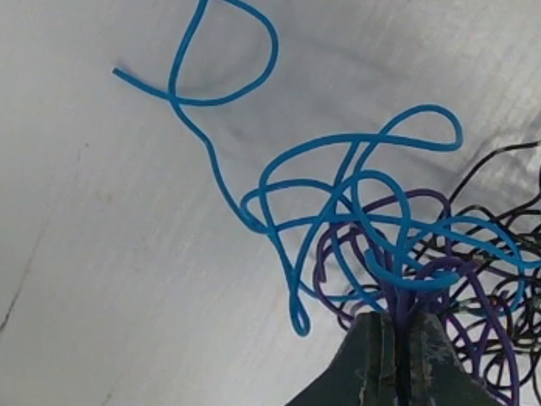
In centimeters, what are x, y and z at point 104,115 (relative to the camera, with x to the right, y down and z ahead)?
(-5.0, -2.7, 22.5)

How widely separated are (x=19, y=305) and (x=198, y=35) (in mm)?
111

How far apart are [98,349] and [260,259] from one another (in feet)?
0.220

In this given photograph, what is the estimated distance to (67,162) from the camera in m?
0.231

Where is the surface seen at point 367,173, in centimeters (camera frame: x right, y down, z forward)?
(3.1, -1.0, 21.3)

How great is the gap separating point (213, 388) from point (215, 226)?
0.061 meters

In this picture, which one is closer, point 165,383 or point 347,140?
point 347,140

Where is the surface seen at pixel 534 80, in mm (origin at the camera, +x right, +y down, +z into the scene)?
(82, -39, 203)

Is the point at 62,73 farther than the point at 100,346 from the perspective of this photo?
No

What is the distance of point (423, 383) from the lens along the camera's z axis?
0.096 metres

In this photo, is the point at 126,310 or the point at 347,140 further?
the point at 126,310

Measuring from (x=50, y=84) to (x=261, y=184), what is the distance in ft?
0.228

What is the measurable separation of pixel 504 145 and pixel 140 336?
0.141 meters

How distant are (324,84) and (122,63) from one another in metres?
0.061

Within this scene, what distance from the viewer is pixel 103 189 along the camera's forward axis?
232 millimetres

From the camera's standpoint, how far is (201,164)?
0.225m

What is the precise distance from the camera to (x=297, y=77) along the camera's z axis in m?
0.213

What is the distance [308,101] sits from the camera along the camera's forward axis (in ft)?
0.705

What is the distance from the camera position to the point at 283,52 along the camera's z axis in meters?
0.212

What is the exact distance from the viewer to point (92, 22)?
21.8cm

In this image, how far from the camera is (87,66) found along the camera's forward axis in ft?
0.728
